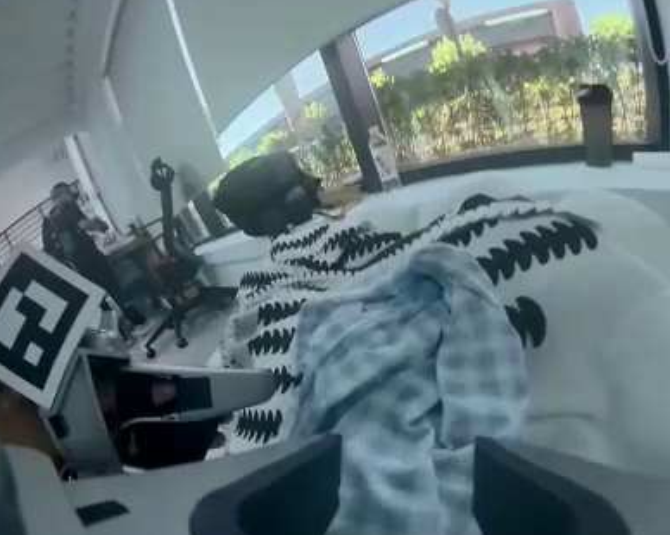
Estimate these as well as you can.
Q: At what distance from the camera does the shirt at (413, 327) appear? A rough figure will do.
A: From the lens, the shirt at (413, 327) is about 18 cm away.
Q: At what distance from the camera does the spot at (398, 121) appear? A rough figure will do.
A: From the lens, the spot at (398, 121) is about 87 cm away.
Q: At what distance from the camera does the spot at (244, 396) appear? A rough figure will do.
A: From the lens, the spot at (244, 396) is about 16 cm away.
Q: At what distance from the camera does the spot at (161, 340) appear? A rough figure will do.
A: From the lens, the spot at (161, 340) is about 184 cm away.
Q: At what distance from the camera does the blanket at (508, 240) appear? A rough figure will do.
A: From the lens, the blanket at (508, 240) is about 22 cm away.
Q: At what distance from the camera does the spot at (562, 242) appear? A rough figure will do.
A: From the lens, the spot at (562, 242) is about 18 cm away.
